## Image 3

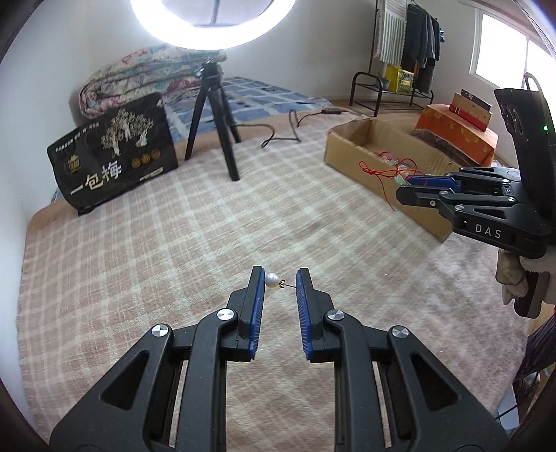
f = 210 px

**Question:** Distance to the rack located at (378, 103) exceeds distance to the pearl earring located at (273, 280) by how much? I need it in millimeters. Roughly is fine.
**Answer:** 1389

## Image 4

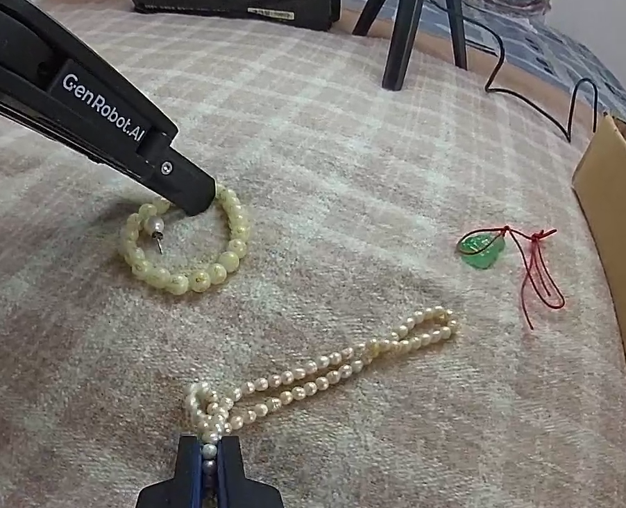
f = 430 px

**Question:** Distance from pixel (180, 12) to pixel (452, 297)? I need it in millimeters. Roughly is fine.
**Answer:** 413

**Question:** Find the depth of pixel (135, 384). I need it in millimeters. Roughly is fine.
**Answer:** 120

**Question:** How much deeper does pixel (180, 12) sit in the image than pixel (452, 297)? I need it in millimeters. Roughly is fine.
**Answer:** 234

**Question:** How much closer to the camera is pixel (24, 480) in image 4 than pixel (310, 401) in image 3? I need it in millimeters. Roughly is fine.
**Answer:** 36

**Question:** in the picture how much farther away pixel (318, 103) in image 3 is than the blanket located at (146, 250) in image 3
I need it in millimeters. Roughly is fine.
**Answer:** 478

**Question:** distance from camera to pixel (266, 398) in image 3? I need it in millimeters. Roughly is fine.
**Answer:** 129

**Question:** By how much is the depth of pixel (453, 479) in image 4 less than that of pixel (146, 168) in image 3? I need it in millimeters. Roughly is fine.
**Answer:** 195

